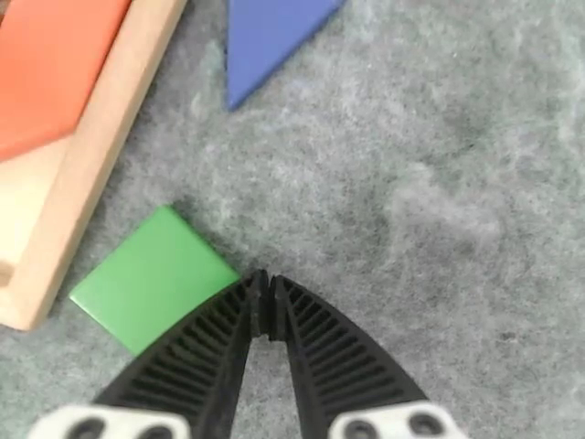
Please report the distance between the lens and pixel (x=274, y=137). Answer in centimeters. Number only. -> 12.5
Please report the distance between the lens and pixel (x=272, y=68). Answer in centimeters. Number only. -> 11.9
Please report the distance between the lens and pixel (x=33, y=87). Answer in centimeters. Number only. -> 10.8
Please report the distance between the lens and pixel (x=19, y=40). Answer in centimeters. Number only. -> 10.7
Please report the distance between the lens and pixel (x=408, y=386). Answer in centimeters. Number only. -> 8.3
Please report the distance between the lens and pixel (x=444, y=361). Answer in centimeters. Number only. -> 13.5
